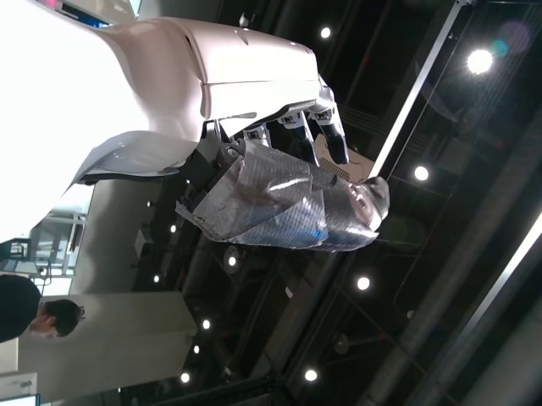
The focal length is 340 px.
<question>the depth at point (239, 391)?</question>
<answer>Around 841 mm.</answer>
